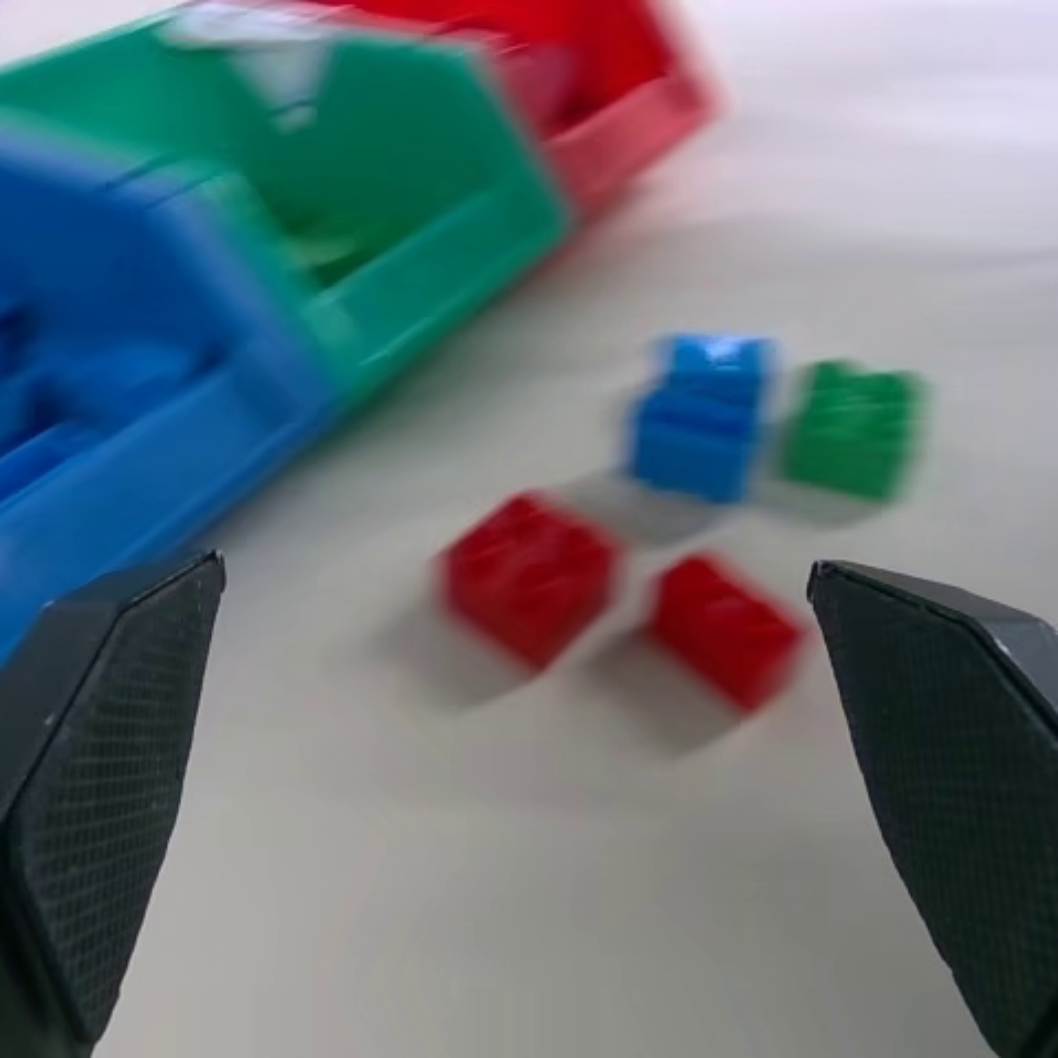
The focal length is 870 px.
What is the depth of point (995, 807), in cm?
6.9
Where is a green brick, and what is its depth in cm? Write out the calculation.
Location: (851, 439)
Opposite edges: (796, 414), (918, 442)
Size in the image = sqrt((918 - 796)^2 + (442 - 414)^2) = 125 px
Physical size: about 3.3 cm
Depth = focal length * physical size / size in the image = 870 * 3.3 / 125 = 23.0 cm
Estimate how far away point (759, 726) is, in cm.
19.6
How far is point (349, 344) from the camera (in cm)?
24.8
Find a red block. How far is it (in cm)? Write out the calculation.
Location: (530, 578)
Opposite edges: (471, 531), (593, 618)
Size in the image = sqrt((593 - 471)^2 + (618 - 531)^2) = 150 px
Physical size: about 3.7 cm
Depth = focal length * physical size / size in the image = 870 * 3.7 / 150 = 21.5 cm
